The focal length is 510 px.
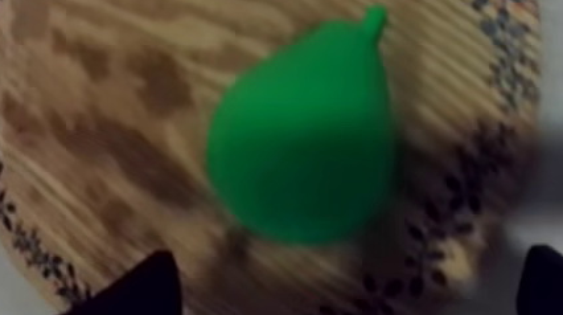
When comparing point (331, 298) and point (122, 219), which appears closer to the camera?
point (331, 298)

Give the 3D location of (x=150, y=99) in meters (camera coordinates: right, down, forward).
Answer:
(-0.065, -0.028, 0.247)

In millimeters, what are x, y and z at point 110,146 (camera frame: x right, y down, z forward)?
(-90, -5, 258)

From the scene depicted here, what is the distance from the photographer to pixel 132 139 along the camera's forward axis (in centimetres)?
25.3

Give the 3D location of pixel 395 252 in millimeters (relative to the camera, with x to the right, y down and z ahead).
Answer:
(49, 41, 214)

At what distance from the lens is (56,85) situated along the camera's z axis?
263 mm

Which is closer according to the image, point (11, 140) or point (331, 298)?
point (331, 298)

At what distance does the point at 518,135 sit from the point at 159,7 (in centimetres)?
17.6

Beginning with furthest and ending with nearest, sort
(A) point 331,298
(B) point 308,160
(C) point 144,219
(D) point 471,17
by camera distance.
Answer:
(C) point 144,219, (A) point 331,298, (D) point 471,17, (B) point 308,160

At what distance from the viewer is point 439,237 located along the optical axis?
0.678 feet

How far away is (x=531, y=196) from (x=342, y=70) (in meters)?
0.102

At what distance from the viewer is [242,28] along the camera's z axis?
0.227 meters

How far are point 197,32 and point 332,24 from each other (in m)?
0.066

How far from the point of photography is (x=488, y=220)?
19.9 centimetres

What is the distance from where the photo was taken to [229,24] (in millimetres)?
229

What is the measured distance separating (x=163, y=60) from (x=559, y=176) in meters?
0.191

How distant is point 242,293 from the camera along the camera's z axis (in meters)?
0.244

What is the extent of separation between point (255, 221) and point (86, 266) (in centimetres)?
14.1

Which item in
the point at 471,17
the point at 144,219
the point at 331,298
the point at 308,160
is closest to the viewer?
the point at 308,160

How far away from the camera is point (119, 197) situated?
10.25 inches

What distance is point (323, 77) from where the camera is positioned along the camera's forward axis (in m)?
0.171

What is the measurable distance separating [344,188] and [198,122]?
0.312 feet

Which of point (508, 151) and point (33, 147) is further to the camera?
point (33, 147)
